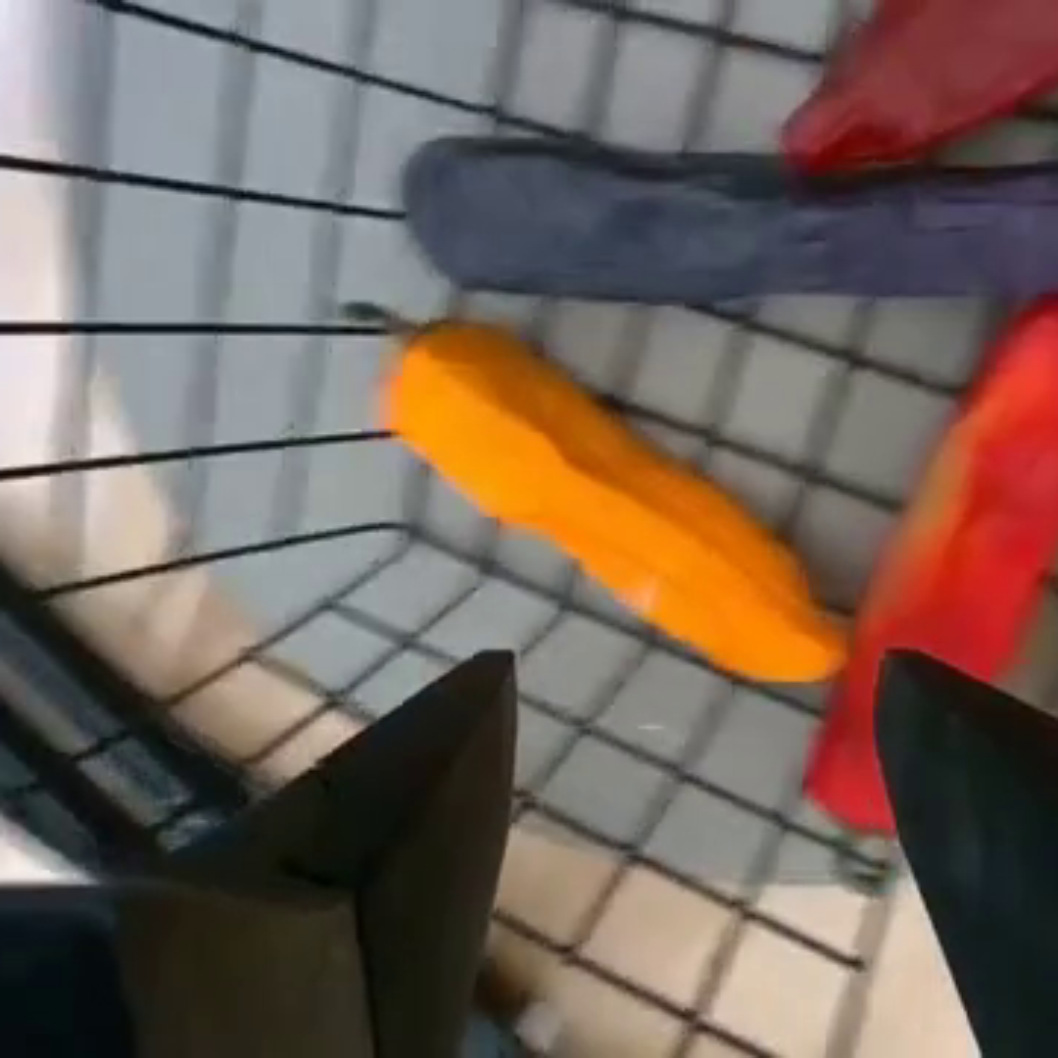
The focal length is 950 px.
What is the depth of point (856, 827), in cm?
27.1
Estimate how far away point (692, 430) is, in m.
0.261
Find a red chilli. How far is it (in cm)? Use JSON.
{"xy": [988, 530], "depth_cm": 20.8}
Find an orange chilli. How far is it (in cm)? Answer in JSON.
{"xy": [606, 504], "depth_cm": 24.0}
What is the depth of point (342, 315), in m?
0.298
